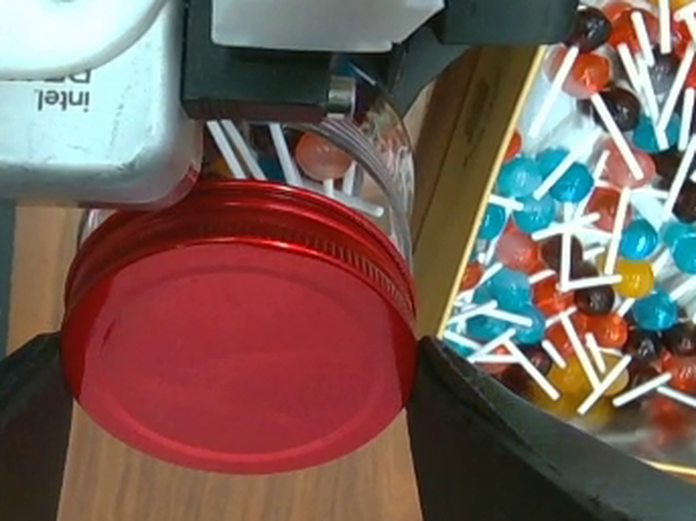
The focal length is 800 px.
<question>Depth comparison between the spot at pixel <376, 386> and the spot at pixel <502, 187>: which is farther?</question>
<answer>The spot at pixel <502, 187>.</answer>
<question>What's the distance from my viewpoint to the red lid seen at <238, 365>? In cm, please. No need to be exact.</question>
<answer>14 centimeters.</answer>
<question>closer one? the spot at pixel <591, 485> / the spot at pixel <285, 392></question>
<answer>The spot at pixel <591, 485>.</answer>
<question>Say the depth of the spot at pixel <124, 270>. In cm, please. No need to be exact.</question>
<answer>13 centimeters.</answer>
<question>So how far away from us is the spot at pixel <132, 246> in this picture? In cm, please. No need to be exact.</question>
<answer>13 centimeters.</answer>
